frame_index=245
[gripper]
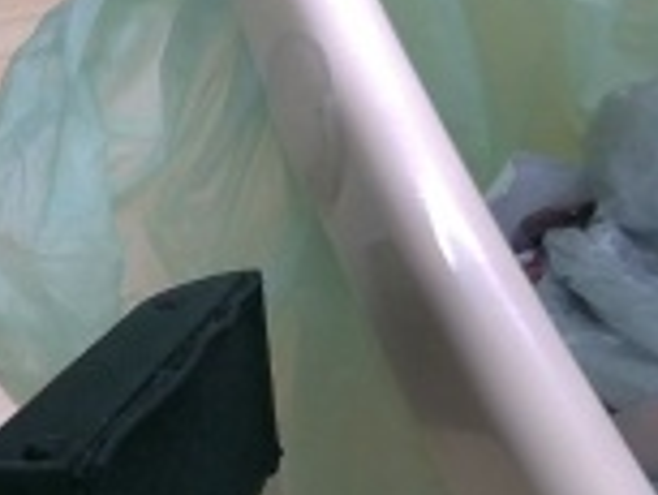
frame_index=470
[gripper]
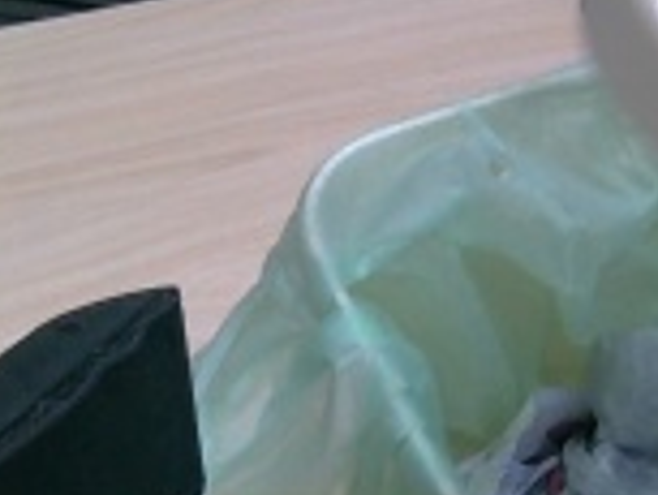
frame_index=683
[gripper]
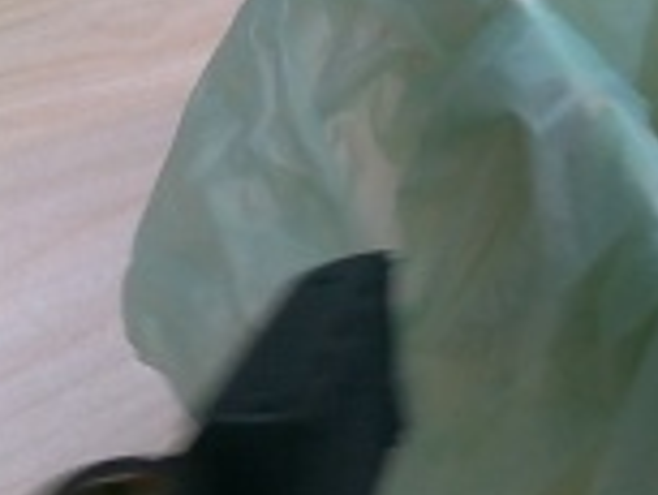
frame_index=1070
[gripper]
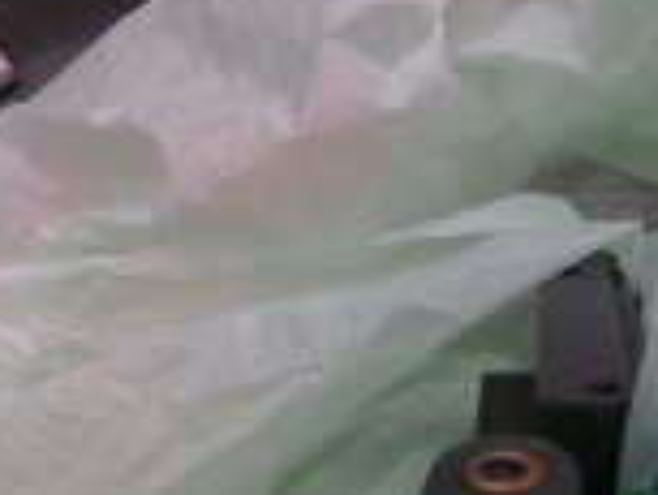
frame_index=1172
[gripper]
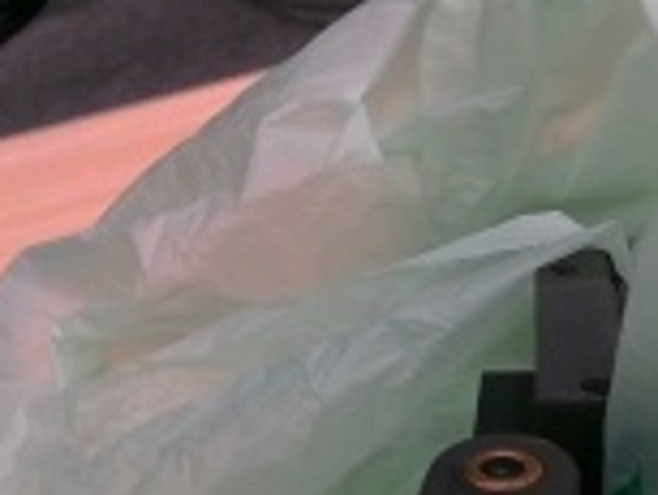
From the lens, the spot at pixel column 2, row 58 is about 1594 millimetres away.
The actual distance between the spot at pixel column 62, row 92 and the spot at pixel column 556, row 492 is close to 1515 millimetres.
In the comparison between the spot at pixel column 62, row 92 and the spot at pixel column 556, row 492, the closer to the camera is the spot at pixel column 556, row 492.
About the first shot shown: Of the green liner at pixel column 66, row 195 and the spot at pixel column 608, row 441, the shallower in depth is the spot at pixel column 608, row 441.
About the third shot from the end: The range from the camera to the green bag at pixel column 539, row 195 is 75 millimetres.
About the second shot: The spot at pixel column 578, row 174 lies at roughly 216 millimetres from the camera.
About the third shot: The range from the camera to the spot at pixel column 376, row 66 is 91 millimetres.
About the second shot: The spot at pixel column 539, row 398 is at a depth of 235 millimetres.
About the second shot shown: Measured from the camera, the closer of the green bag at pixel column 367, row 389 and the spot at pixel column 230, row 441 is the green bag at pixel column 367, row 389.
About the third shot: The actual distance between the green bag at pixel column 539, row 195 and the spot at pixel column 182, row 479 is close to 35 millimetres.
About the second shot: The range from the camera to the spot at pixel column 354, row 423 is 166 millimetres.
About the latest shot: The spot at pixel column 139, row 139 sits 416 millimetres from the camera.
